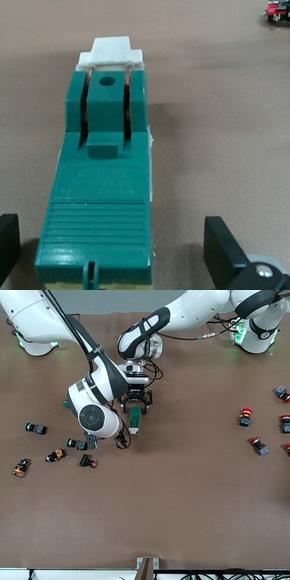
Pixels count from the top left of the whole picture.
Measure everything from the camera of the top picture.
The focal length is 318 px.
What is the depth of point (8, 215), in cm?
14.6
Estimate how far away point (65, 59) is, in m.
0.283
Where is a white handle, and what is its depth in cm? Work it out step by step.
Location: (110, 56)
Edge pixels: (81, 53), (141, 52)
Apparent size = √((141 − 81)² + (53 − 52)²) = 60 px
Physical size ≈ 3.7 cm
Depth = focal length × physical size / apparent size = 318 × 3.7 / 60 = 19.6 cm
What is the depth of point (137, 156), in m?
0.153
